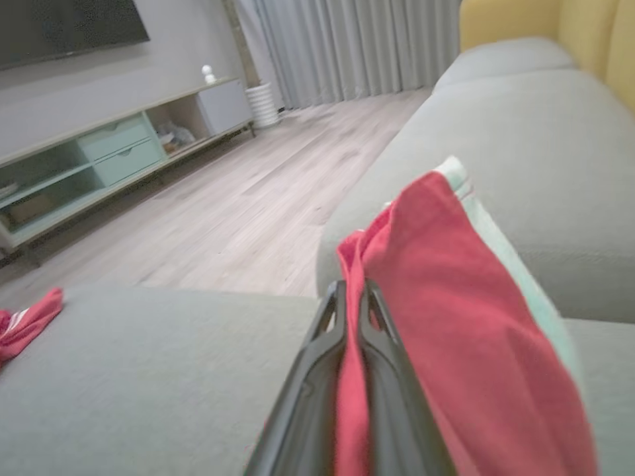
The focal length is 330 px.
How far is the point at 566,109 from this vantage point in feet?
2.239

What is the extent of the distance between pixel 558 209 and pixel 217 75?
3293 mm

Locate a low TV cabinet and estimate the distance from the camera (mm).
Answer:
(90, 159), 1918 mm

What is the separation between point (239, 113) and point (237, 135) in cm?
49.8

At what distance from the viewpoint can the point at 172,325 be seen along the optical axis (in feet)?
1.212

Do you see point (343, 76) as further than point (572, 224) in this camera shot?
Yes

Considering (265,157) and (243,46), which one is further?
(243,46)

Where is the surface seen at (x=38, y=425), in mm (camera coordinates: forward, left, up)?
(286, 245, -164)

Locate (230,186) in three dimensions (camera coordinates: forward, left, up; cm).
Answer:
(202.6, 51.2, 30.4)

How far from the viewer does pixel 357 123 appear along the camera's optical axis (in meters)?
2.549

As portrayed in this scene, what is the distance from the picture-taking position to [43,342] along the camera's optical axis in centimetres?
41.6

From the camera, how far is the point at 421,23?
2.917 meters

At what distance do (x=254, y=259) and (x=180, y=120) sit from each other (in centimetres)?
194.9

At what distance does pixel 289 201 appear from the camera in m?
1.591

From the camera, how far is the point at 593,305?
342 millimetres

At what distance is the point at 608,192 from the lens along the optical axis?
1.307ft

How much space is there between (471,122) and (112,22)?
2513 millimetres

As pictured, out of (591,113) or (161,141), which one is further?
(161,141)
